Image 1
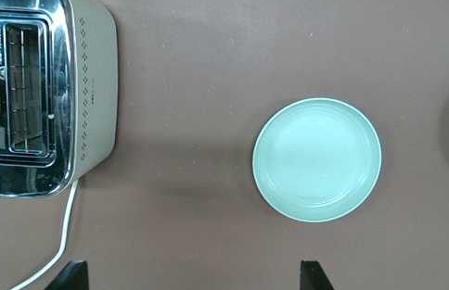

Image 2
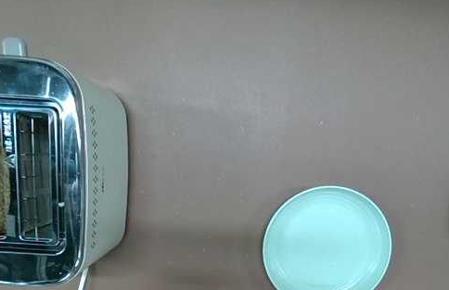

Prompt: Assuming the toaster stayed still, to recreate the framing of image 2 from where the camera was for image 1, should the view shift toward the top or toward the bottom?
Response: Toward the top

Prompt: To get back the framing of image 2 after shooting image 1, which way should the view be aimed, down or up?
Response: Up

